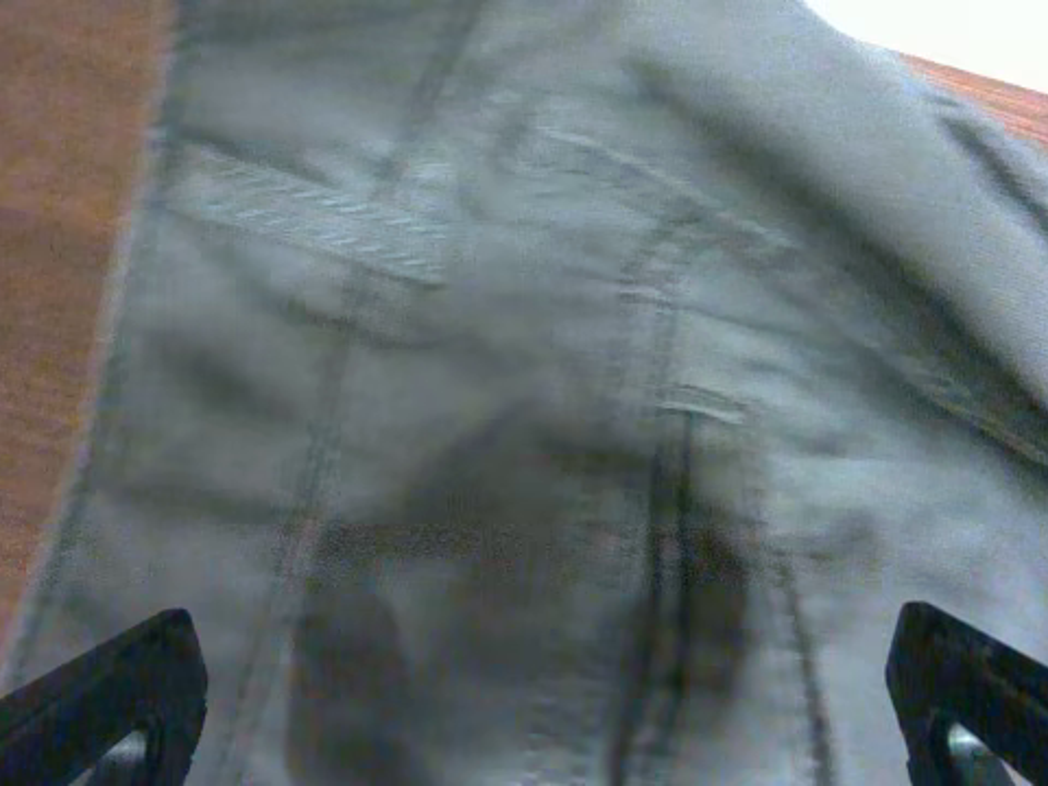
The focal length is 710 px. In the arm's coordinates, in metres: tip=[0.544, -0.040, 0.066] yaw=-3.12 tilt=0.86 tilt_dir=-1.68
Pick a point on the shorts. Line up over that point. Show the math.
Shorts: at (614, 328)
Where the gripper would land: (501, 664)
Error right in the picture ≈ 0.027 m
Error up in the picture ≈ 0.086 m
Picture right, in the arm's axes = (cos(yaw), sin(yaw)) = (cos(-3.12), sin(-3.12)) = (-1.000, -0.022)
Picture up, in the arm's axes = (-sin(yaw), cos(yaw)) = (0.022, -1.000)
Move = error right · picture right + error up · picture up = 0.027 · (-1.000, -0.022) + 0.086 · (0.022, -1.000) = (-0.025, -0.087) m
Target = tip + move = (0.544, -0.040) + (-0.025, -0.087) = (0.519, -0.127) m
Distance to move = √((-0.025)² + (-0.087)²) = 0.091 m
Lined up to begin with (within 0.02 m)? 0.091 ≥ 0.02, so no
